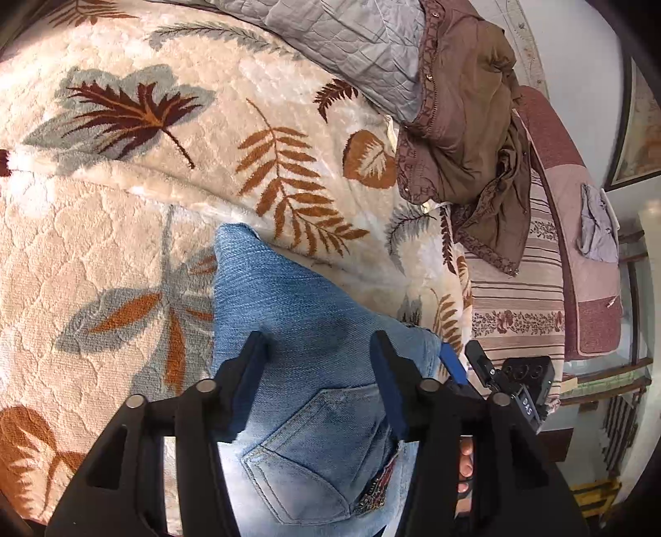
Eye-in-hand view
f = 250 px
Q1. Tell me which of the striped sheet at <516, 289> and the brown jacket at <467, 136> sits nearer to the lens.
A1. The brown jacket.

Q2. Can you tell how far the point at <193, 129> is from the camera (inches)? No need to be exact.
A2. About 6 inches.

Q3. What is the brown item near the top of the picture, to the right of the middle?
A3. It is a brown jacket with a grey quilted lining.

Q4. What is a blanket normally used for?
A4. Keeping warm in bed

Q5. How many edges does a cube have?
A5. 12 edges

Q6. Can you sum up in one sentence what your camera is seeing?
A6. My black gripper is over some blue denim lying on a cream leaf-patterned blanket, with a brown jacket nearby and more of the room in the background.

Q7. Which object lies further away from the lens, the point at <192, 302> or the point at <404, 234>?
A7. The point at <404, 234>.

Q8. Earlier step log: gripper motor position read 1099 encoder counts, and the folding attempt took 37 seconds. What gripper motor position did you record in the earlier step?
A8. 1099 encoder counts

